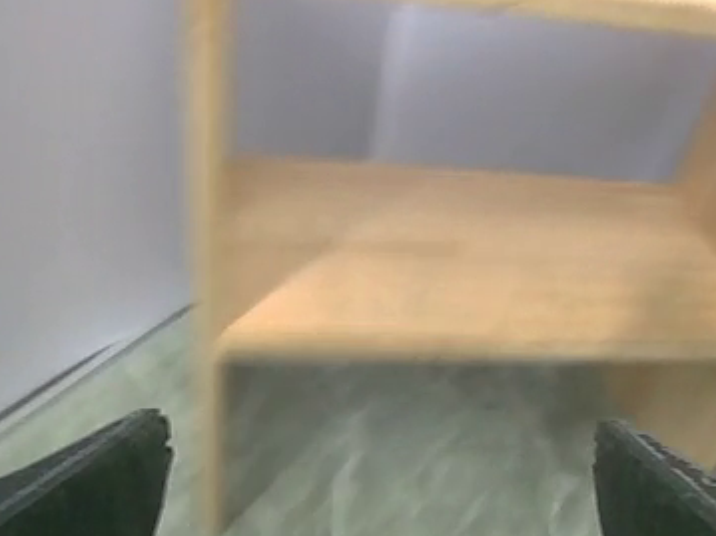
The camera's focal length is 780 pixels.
Estimate how far point (132, 60) lies from point (54, 439) in the physical scene.
0.306 meters.

Estimate how far point (401, 333) lies from point (705, 513) in the physical scene.
0.381 meters.

Estimate how far point (547, 389) lies from point (573, 515) in the physical scene.
0.145 meters.

Give me the depth of point (705, 513).
0.090 meters.

I'd like to know which is nearer the camera: point (697, 495) or point (573, 515).
Point (697, 495).

closer to camera: point (547, 389) or point (132, 60)?
Point (132, 60).

Tell me the distance between the camera and point (54, 439).
0.638 meters.

What's the distance from my viewpoint to point (401, 333)?
0.471 meters.

